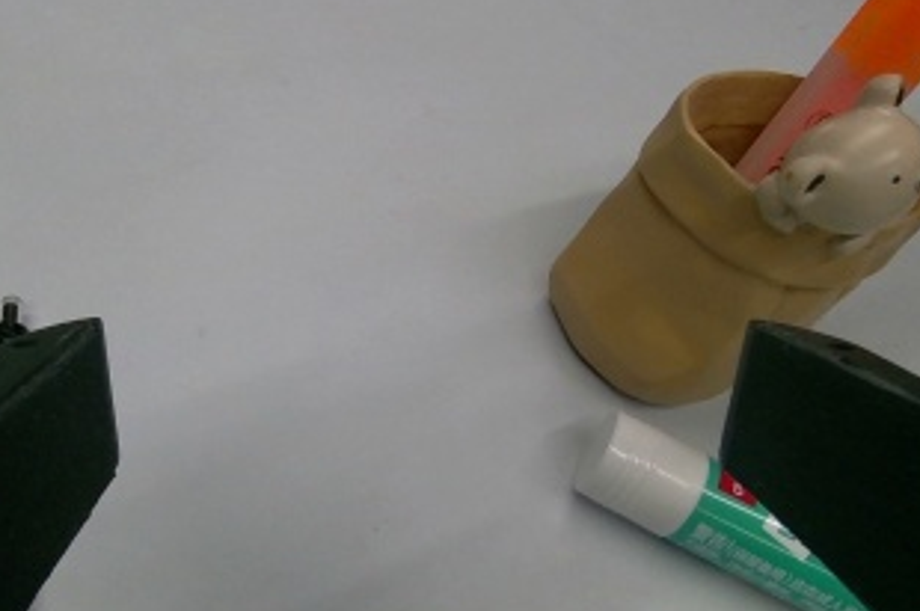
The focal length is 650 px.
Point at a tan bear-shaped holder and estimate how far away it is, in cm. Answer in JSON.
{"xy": [675, 268], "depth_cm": 17.4}
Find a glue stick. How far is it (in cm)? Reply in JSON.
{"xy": [654, 479], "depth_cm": 16.6}
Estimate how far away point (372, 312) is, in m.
0.212
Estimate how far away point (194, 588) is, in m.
0.152
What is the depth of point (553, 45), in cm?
34.1
